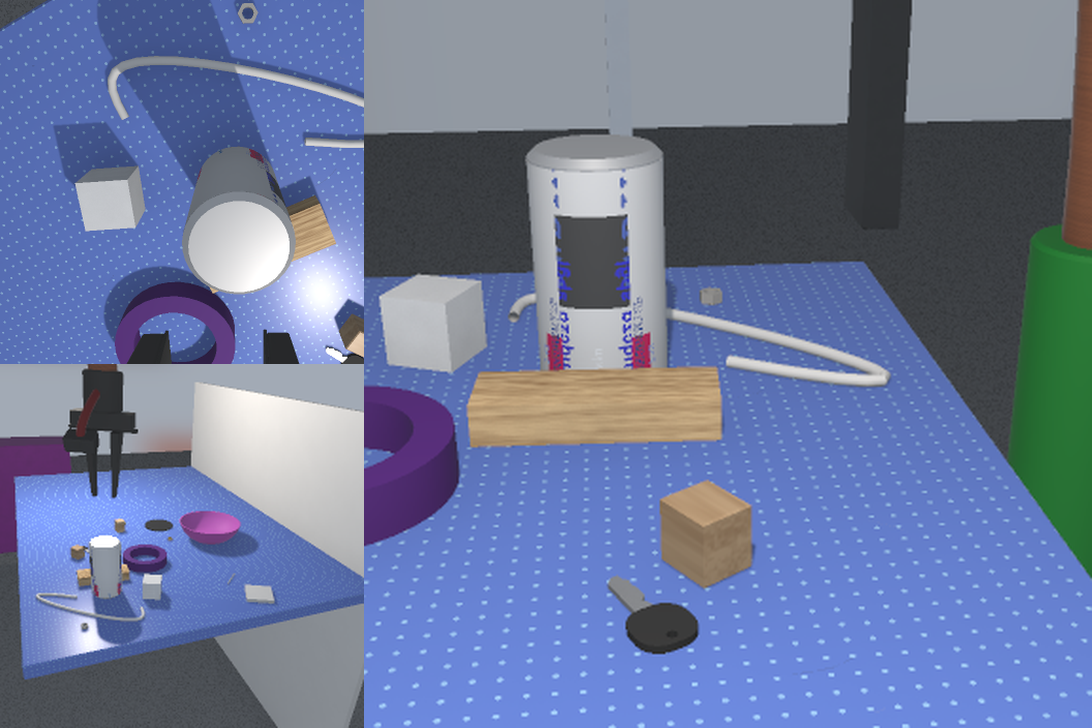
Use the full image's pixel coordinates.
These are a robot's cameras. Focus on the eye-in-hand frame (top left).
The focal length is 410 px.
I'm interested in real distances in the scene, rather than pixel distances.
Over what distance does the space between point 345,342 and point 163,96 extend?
27.3 centimetres

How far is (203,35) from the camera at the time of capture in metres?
0.317

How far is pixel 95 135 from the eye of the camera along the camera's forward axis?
35.0cm

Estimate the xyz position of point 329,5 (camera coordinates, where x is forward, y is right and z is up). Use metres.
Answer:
(0.299, 0.109, 0.129)

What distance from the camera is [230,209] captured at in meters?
0.226

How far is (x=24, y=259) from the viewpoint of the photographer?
392 millimetres

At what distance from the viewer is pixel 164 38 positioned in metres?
0.321

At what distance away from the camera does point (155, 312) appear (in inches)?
14.44

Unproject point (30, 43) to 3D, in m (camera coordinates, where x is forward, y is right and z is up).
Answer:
(0.334, -0.110, 0.102)

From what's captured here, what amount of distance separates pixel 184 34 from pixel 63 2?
0.290ft

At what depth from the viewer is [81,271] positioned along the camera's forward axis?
39.0 centimetres

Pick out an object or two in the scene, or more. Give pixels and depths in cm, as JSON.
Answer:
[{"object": "block", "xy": [110, 197], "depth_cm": 32.2}, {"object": "nut", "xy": [250, 6], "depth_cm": 30.0}, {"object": "can", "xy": [238, 223], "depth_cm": 22.8}, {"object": "key", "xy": [348, 361], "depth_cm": 38.6}]

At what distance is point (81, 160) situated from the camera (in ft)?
1.173
